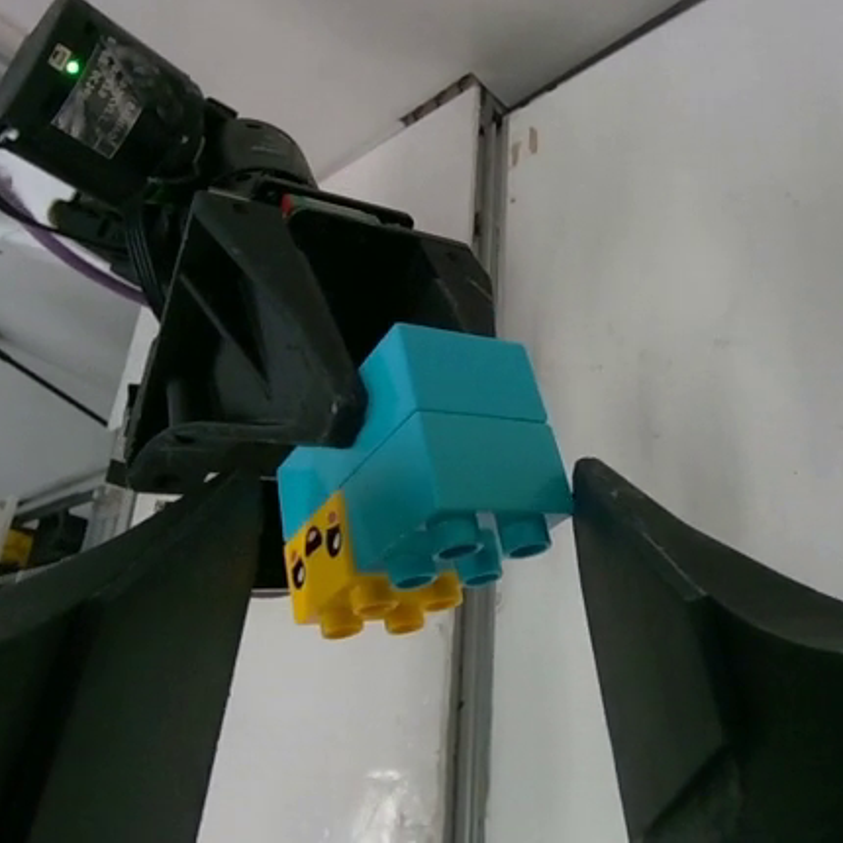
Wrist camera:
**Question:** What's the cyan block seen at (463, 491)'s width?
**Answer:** 0.043 meters.

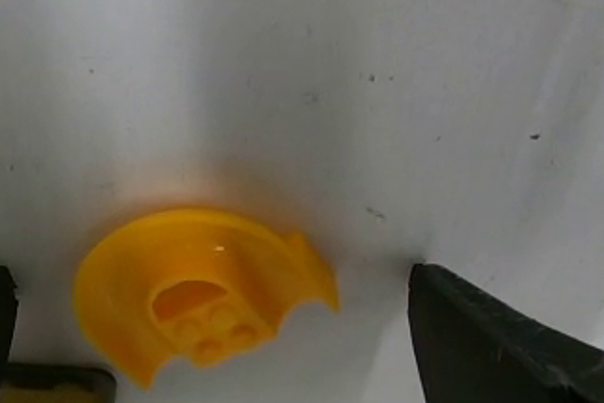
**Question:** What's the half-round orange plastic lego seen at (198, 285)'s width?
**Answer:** 0.048 meters.

